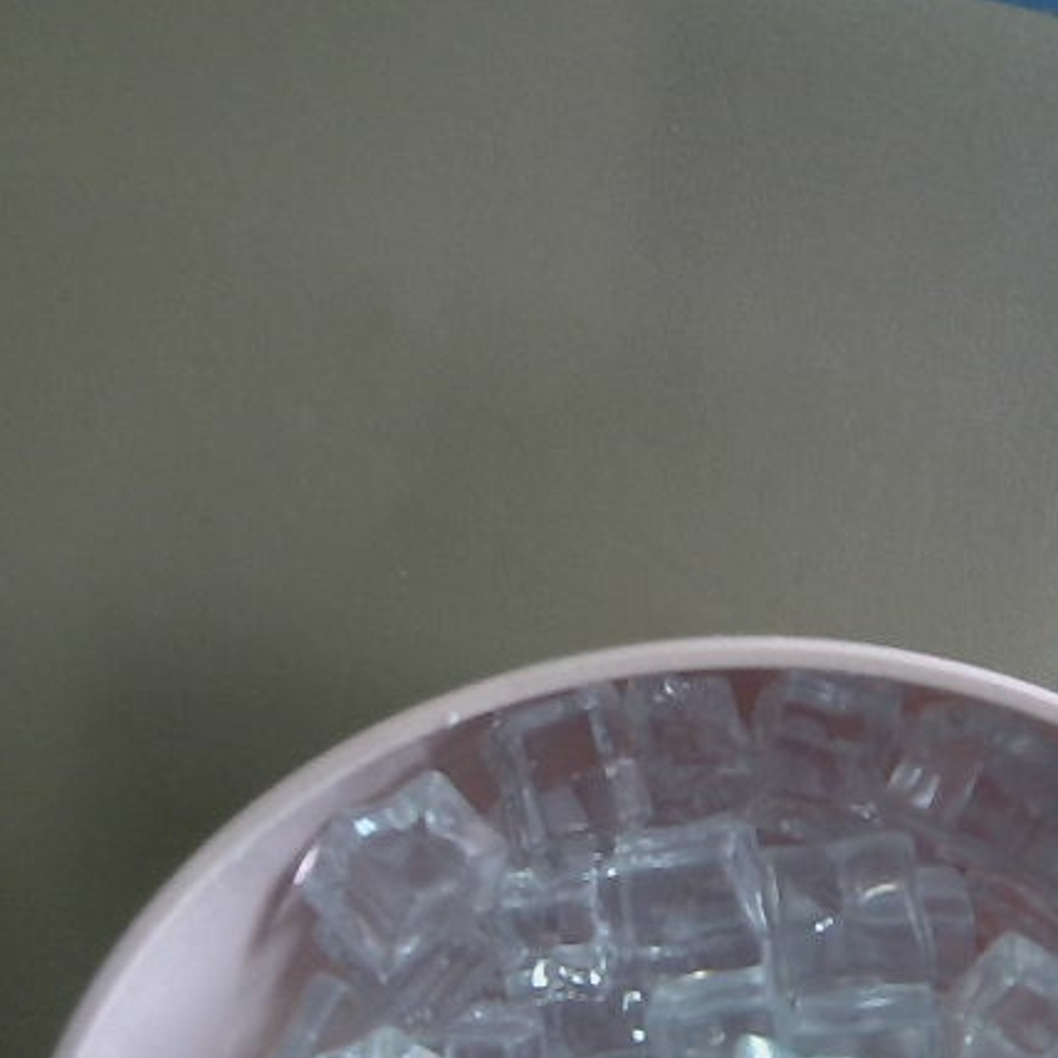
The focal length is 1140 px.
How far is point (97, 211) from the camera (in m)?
0.23
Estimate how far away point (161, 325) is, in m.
0.23
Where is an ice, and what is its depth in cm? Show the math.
Position in the image: (409, 861)
Endpoints: (319, 921), (479, 817)
Apparent size = √((479 - 319)² + (921 - 817)²) = 191 px
True size ≈ 3.1 cm
Depth = focal length · true size / apparent size = 1140 · 3.1 / 191 = 18.5 cm
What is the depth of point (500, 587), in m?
0.24
